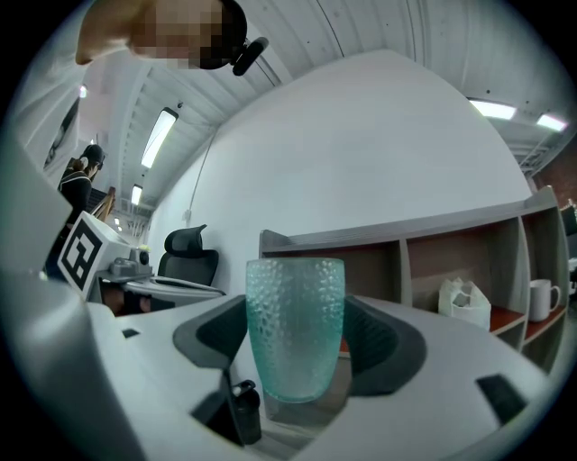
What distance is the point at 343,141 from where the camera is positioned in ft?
1.473

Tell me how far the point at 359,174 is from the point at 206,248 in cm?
82.6

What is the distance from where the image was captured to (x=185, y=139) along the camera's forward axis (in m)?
1.477

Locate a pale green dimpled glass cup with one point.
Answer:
(297, 327)

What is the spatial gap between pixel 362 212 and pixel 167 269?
3.382 ft

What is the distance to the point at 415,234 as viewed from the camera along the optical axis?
0.186 metres

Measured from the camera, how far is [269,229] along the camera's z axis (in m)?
0.512

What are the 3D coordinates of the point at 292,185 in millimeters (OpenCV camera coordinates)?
(8, -168, 512)

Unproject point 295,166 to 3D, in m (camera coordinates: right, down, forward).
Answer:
(0.020, -0.262, 0.533)

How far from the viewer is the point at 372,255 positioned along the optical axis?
1.059 feet

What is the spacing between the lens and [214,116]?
126.5 centimetres

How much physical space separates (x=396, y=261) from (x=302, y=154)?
51.3cm

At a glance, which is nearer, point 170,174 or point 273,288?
point 273,288

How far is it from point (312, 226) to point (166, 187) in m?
3.491

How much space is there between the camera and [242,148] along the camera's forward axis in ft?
2.694

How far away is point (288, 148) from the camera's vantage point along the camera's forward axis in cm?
58.6

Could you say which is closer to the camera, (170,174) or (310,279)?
(310,279)
